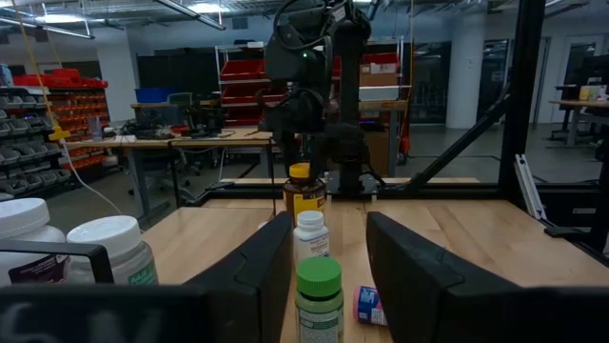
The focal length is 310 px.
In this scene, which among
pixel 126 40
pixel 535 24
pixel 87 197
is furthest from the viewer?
pixel 126 40

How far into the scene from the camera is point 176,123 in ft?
9.967

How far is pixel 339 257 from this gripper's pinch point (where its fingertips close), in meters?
0.401

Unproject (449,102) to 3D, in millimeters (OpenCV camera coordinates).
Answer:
(2395, -1210, 5149)

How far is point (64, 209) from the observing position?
313.7 centimetres

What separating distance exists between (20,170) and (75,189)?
0.551m

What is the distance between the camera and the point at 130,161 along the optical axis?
284.1 centimetres

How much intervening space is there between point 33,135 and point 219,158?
6.916ft

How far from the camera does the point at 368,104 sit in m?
2.364

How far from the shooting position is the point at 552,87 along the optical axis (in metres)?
4.981

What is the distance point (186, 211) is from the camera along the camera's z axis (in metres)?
0.602

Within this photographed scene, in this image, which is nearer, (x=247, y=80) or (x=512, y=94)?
(x=512, y=94)

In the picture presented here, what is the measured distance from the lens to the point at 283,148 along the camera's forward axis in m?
0.532

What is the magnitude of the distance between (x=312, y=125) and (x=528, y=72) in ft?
1.627

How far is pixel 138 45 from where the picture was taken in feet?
16.248

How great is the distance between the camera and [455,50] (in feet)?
16.368

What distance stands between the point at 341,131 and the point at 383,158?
91.67 inches

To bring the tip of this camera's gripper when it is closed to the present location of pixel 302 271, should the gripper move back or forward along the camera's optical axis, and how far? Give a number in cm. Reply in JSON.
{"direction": "forward", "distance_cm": 18.1}

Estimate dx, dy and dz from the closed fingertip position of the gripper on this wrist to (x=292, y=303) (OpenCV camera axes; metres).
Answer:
(-0.028, 0.143, 0.278)

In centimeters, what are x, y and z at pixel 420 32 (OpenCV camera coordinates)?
(184.2, -230.3, 498.4)

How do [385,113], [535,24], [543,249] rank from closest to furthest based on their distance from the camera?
[543,249], [535,24], [385,113]

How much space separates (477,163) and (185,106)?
3436 millimetres

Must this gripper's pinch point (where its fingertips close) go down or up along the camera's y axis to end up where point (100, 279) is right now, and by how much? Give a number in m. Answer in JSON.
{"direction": "down", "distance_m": 0.041}

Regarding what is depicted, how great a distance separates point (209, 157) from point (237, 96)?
0.889 metres

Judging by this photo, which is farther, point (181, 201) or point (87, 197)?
point (87, 197)

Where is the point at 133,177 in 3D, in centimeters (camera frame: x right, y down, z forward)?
(-163.0, 2.9, 288.6)

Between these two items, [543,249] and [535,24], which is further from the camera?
[535,24]
